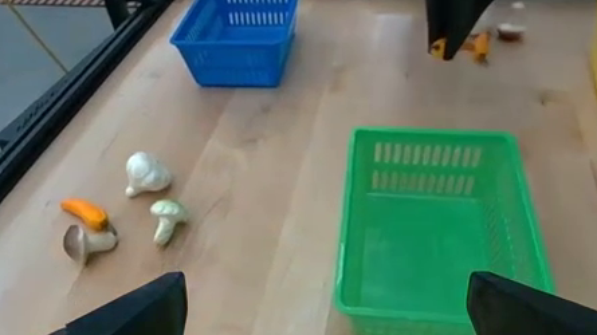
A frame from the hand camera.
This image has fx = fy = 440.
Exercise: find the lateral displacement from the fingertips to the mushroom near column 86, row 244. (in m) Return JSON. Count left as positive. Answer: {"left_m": 0.161}
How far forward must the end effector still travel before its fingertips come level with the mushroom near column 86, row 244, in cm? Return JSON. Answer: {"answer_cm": 20.1}
